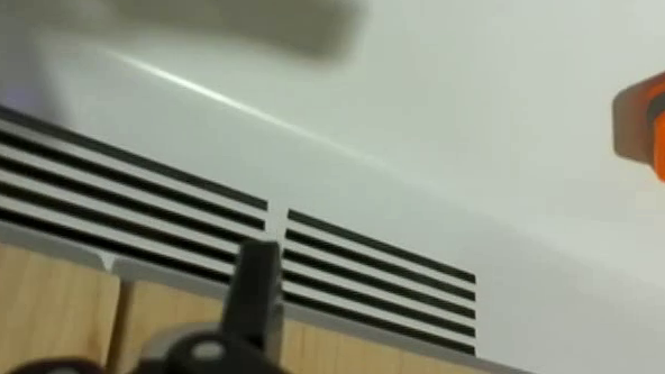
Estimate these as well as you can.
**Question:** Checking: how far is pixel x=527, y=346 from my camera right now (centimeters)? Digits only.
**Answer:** 30.5

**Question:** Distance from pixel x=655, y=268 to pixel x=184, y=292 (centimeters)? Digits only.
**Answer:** 22.8

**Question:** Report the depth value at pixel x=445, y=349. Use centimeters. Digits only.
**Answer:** 27.9

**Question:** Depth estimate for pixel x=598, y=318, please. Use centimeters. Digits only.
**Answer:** 33.5

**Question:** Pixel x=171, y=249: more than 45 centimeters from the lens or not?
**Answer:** no

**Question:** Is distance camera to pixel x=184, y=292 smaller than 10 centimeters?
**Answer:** no

